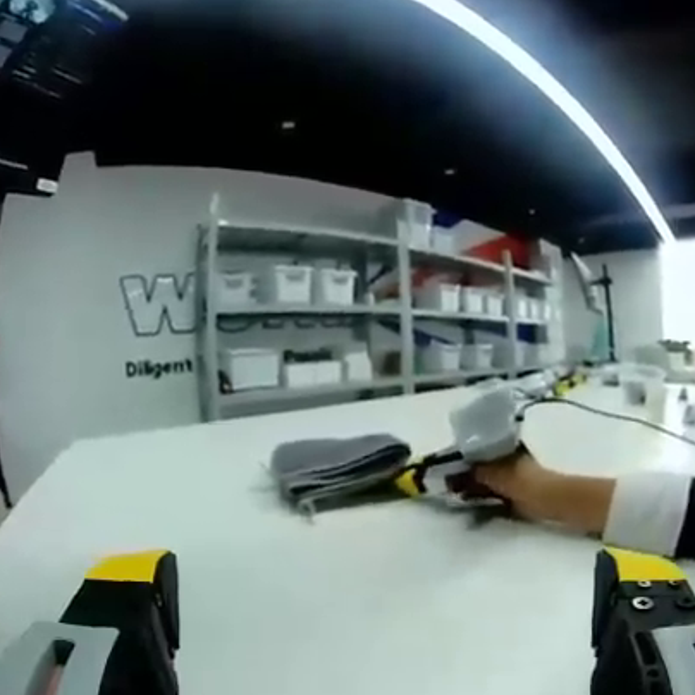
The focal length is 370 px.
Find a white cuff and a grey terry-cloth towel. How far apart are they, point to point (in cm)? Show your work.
White cuff: pixel (651, 499), depth ≈ 26.5 cm
Grey terry-cloth towel: pixel (313, 472), depth ≈ 45.0 cm
Offset across the image ≈ 34.0 cm
Depth offset = 45.0 - 26.5 = 18.5 cm
Straight-line distance = sqrt(offset across the image^2 + depth offset^2) = sqrt(34.0^2 + 18.5^2) = 38.7 cm
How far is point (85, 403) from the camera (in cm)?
195.2
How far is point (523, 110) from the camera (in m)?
2.081
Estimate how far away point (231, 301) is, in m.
2.193
